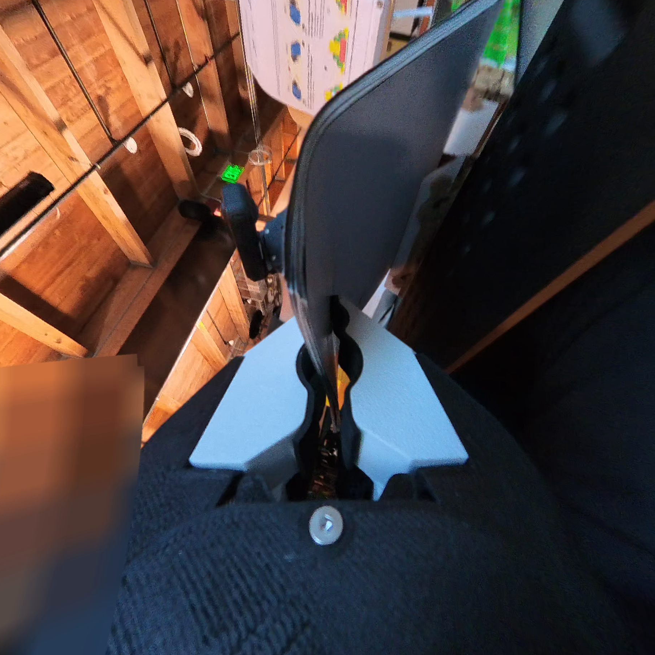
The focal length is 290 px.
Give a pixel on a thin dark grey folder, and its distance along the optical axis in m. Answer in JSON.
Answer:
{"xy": [379, 187], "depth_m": 0.126}

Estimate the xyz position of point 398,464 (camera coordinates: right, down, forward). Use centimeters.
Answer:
(1.6, 3.1, 6.5)

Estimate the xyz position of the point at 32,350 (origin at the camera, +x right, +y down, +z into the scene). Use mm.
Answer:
(-2681, 203, 2702)

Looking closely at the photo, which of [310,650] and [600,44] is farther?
[600,44]

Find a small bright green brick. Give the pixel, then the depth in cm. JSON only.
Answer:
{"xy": [232, 173], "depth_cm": 442.5}

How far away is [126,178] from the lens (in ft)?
10.532

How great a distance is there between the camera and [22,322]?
2.303 m

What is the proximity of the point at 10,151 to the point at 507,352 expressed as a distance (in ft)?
11.232

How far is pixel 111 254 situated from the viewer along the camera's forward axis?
10.770ft

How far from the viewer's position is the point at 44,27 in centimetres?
217.5

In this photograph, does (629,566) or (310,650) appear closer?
(310,650)

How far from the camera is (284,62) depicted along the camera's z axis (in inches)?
25.09

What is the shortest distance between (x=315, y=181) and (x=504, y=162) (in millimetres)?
109

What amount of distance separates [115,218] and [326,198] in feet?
11.981

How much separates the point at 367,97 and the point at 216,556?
4.41 inches

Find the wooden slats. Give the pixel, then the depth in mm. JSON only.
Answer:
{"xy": [110, 202], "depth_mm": 2762}

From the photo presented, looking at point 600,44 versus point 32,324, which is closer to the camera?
point 600,44

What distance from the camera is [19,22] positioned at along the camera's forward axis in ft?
6.648

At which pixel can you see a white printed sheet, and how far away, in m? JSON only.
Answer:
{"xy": [308, 37], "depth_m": 0.573}

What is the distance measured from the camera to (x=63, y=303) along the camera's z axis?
2.869 metres

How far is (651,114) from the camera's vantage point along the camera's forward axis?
0.069 metres
